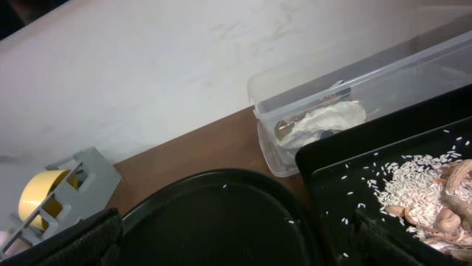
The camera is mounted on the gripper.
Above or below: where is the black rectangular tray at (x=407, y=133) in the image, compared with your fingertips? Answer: Above.
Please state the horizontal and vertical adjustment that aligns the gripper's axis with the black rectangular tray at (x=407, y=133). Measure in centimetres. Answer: Right 22.7 centimetres / down 6.0 centimetres.
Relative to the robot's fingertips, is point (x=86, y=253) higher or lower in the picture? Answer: Lower.
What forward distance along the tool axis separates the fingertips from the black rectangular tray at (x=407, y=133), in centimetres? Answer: Roughly 21.4 centimetres.
